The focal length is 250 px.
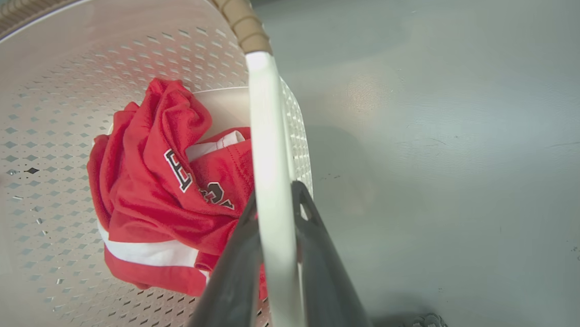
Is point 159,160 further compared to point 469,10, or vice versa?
point 469,10

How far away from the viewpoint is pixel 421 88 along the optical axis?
1.175 feet

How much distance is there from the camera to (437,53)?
0.349m

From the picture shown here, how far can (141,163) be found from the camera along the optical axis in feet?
0.531

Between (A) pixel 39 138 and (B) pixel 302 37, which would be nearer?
(A) pixel 39 138

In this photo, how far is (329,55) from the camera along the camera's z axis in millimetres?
380

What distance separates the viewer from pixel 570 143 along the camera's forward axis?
12.20 inches

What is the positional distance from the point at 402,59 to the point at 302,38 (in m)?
0.147

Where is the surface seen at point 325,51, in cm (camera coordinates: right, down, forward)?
(5.2, -16.4, 38.0)

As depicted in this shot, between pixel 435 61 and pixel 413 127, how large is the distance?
9.3 centimetres

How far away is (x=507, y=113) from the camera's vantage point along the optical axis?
334 millimetres

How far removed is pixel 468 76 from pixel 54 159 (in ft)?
1.640

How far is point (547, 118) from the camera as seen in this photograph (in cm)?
31.9

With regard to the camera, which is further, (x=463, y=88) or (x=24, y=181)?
(x=463, y=88)

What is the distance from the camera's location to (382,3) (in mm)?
355

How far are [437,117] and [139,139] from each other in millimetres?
364

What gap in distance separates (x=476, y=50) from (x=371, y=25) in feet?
0.475

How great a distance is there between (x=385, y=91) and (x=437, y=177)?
145 mm

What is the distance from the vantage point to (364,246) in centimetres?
39.1

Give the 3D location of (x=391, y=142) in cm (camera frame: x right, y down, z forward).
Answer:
(14.9, -3.0, 37.2)

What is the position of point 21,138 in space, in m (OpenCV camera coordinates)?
(-0.249, -0.023, 0.226)

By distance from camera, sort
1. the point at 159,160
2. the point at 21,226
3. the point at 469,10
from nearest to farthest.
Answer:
the point at 159,160, the point at 21,226, the point at 469,10

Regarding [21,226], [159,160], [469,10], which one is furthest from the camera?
[469,10]
